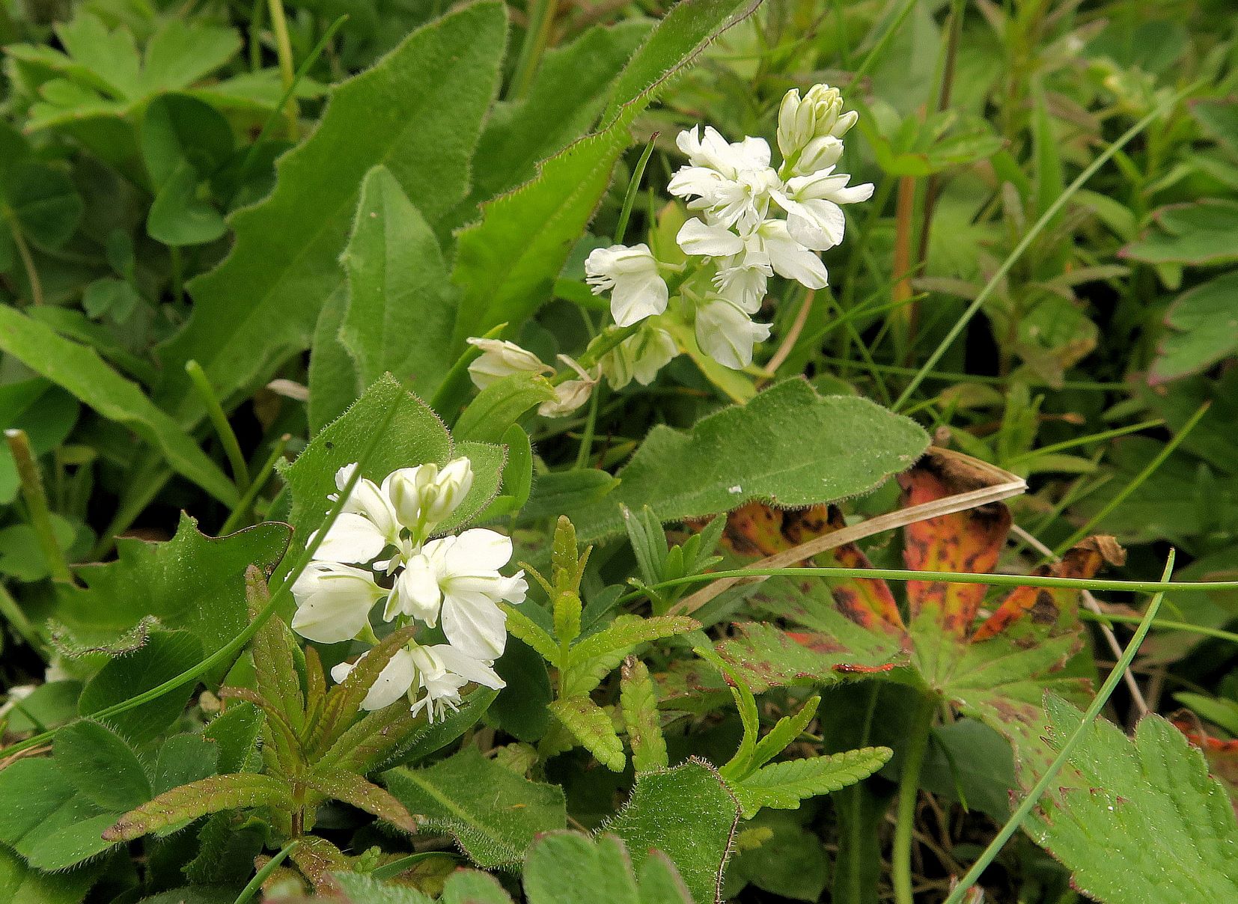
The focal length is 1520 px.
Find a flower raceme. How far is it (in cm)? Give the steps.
Location: (411, 584)
Edge pixels: (385, 480), (444, 711)
Size in the image = √((444 - 385)² + (711 - 480)²) = 238 px
True size ≈ 1.6 cm
Depth = focal length · true size / size in the image = 1520 · 1.6 / 238 = 10.2 cm
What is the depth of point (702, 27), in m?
0.121
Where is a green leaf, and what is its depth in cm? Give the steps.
Location: (765, 474)
Edge pixels: (569, 512), (916, 425)
Size in the image = √((916 - 569)² + (512 - 425)²) = 358 px
True size ≈ 2.9 cm
Depth = focal length · true size / size in the image = 1520 · 2.9 / 358 = 12.3 cm
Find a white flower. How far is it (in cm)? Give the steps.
Location: (425, 678)
Edge pixels: (337, 682), (498, 675)
Size in the image = √((498 - 337)² + (682 - 675)²) = 161 px
True size ≈ 1.1 cm
Depth = focal length · true size / size in the image = 1520 · 1.1 / 161 = 10.4 cm
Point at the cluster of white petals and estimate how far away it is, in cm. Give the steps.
Location: (743, 223)
Edge pixels: (619, 376), (852, 111)
Size in the image = √((852 - 619)² + (376 - 111)²) = 353 px
True size ≈ 2.6 cm
Depth = focal length · true size / size in the image = 1520 · 2.6 / 353 = 11.2 cm
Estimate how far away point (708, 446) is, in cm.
12.8
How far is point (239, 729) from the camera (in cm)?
10.3
